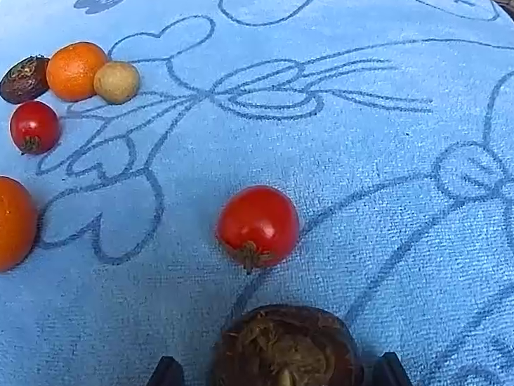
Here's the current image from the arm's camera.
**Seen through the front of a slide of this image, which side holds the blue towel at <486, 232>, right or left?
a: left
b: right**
b

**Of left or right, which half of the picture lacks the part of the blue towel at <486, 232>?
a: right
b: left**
b

